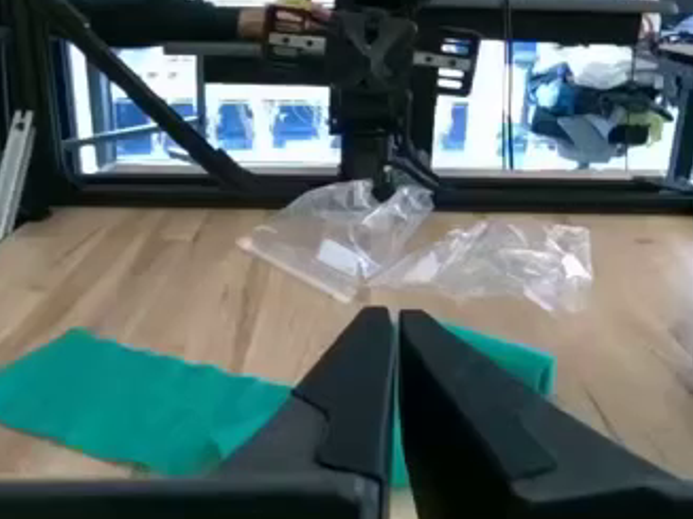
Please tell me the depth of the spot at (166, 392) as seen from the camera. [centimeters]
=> 42.6 centimeters
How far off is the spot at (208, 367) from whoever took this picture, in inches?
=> 17.8 inches
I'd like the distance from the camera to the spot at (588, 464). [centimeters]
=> 6.2 centimeters
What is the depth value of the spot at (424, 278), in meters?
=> 0.580 meters
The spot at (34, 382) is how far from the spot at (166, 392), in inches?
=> 3.4 inches
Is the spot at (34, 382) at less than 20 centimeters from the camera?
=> no
